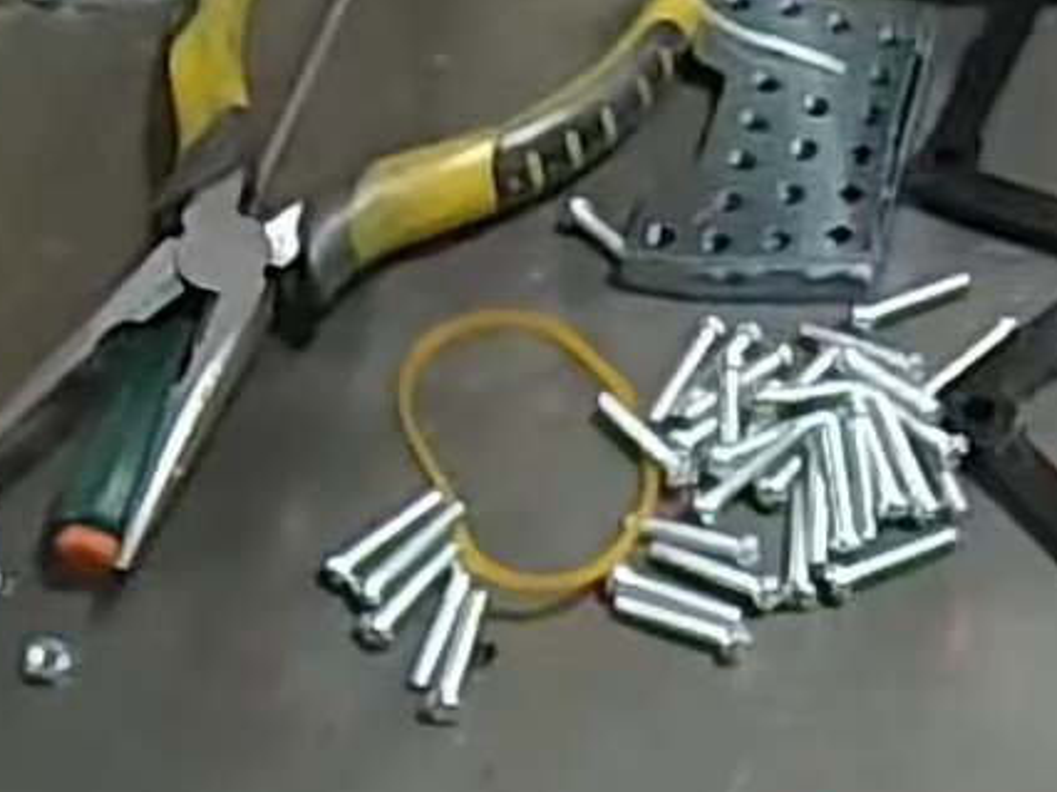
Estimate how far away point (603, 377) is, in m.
0.325
